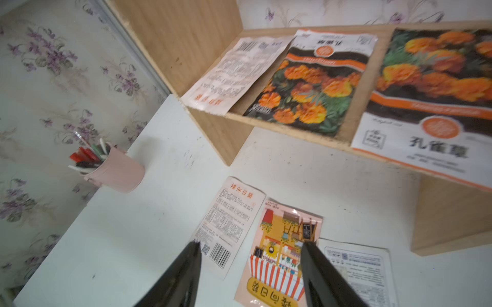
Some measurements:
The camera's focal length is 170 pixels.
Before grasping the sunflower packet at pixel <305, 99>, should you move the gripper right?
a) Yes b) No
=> a)
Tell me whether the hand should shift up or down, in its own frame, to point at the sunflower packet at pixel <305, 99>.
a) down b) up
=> b)
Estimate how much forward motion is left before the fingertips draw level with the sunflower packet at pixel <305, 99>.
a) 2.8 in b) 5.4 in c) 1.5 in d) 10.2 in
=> b)
